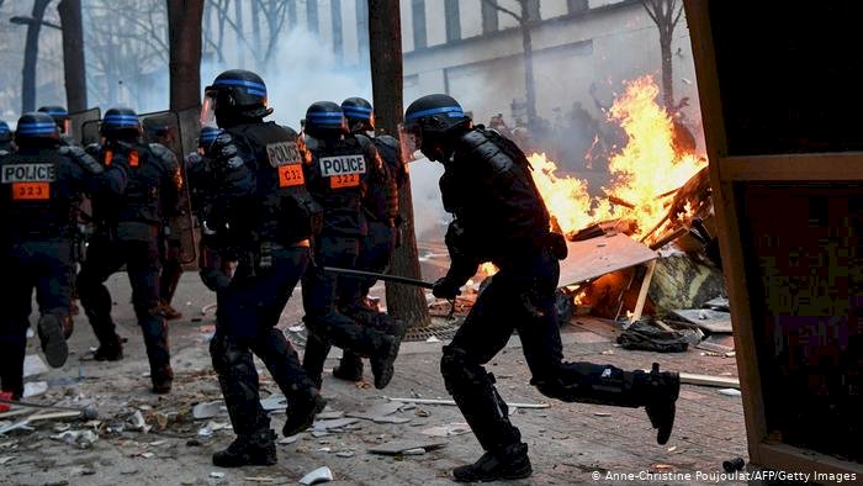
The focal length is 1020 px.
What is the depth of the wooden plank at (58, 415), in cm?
652.7
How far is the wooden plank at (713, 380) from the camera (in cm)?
664.1
